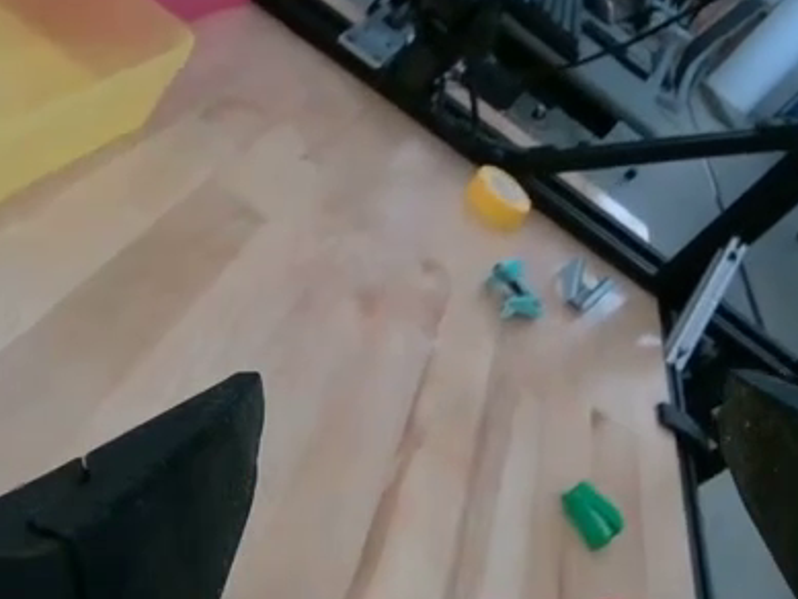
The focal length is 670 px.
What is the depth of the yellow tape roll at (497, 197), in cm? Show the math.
True size ≈ 6.2 cm
Edge pixels: (476, 177), (522, 224)
Apparent size = √((522 − 476)² + (224 − 177)²) = 66 px
Distance from the camera = focal length × true size ÷ apparent size = 670 × 6.2 ÷ 66 = 62.9 cm
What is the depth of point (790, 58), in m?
4.775
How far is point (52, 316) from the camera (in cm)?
30.8
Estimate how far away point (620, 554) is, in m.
0.420
